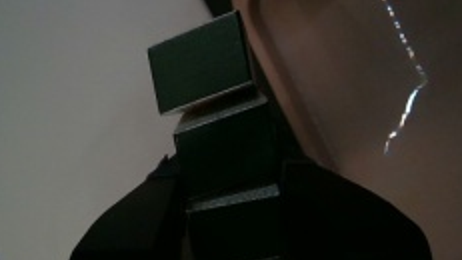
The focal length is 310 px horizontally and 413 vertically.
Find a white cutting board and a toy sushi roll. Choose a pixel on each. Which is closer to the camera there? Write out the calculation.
White cutting board: pixel (47, 51), depth ≈ 27.1 cm
Toy sushi roll: pixel (207, 67), depth ≈ 11.2 cm
Depths: 11.2 < 27.1
Closer to the camera: toy sushi roll
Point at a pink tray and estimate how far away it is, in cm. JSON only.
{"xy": [355, 51], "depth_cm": 19.8}
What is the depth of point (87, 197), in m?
0.27
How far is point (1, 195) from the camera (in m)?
0.30
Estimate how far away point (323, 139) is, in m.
0.21
